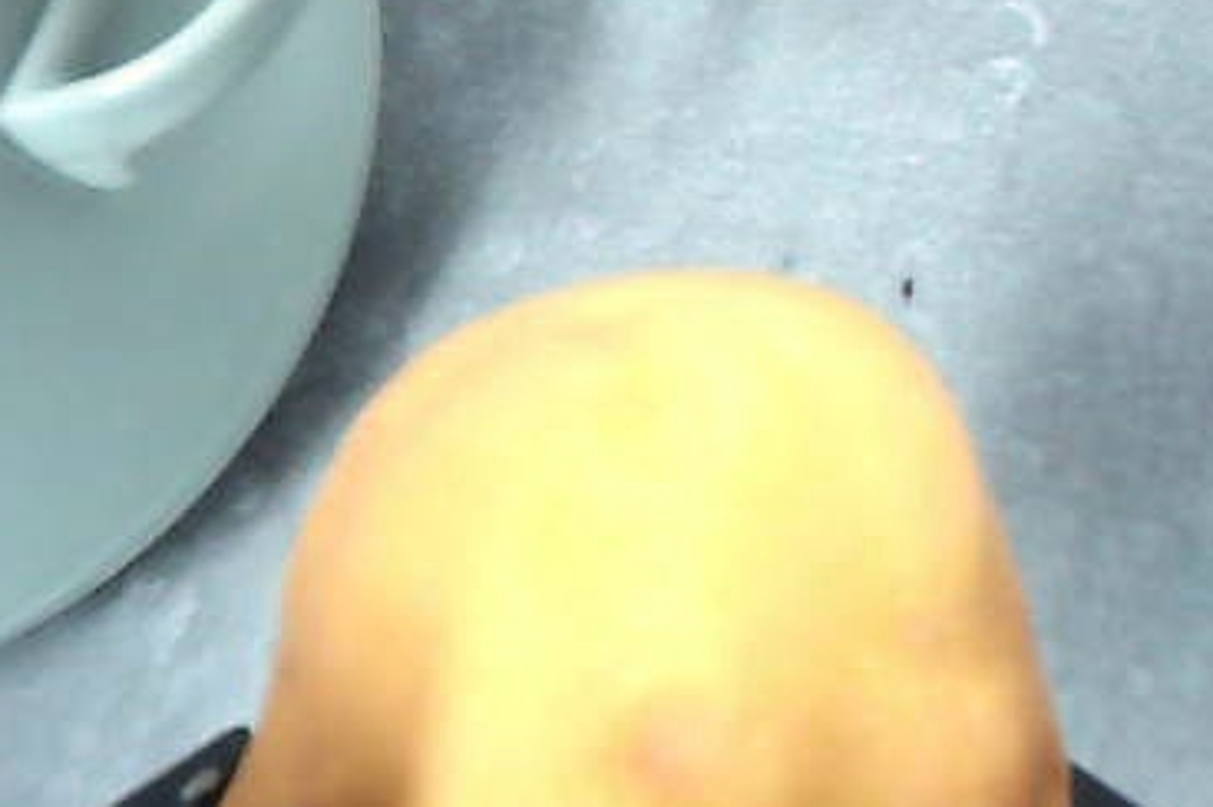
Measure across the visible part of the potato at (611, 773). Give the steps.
Actual size ~ 5.6 cm
Edges: (239, 773), (1069, 773)
Size in the image = 1069 - 239 = 830 px
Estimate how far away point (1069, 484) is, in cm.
27.5
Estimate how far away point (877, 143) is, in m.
0.297
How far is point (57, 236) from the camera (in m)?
0.215
